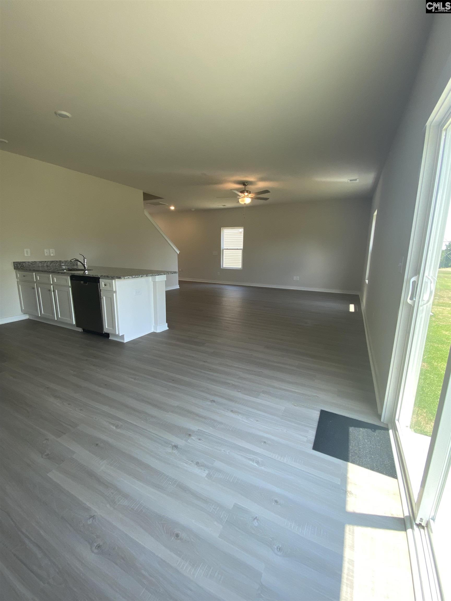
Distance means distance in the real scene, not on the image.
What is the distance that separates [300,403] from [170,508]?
134cm

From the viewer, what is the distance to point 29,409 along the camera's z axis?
211 cm

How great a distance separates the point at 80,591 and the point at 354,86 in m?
3.78

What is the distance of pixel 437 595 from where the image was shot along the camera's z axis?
0.95 metres

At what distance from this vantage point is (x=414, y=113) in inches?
80.7

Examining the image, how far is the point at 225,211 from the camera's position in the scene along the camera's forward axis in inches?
363

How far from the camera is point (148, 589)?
101 cm

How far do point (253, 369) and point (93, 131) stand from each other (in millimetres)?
3604

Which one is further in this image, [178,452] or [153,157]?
[153,157]

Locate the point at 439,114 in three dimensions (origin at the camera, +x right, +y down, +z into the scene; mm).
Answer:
(1239, -1077, 1465)

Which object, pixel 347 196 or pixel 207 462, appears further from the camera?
pixel 347 196

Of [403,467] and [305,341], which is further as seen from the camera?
[305,341]

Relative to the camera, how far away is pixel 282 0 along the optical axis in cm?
151

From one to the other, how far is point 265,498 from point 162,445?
754mm

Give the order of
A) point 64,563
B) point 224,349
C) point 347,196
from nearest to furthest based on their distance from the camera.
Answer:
1. point 64,563
2. point 224,349
3. point 347,196

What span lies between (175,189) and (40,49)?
440 centimetres

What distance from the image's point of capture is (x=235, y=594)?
998 mm

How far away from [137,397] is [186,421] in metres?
0.58

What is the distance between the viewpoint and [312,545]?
3.84 feet

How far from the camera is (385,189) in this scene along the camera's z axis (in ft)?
12.0

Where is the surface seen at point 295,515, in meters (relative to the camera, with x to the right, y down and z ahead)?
(0.36, 1.11, 1.30)

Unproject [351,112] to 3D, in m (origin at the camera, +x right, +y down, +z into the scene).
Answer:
(1.35, -2.01, 2.70)

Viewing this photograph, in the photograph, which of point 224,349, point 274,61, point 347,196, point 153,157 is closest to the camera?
point 274,61
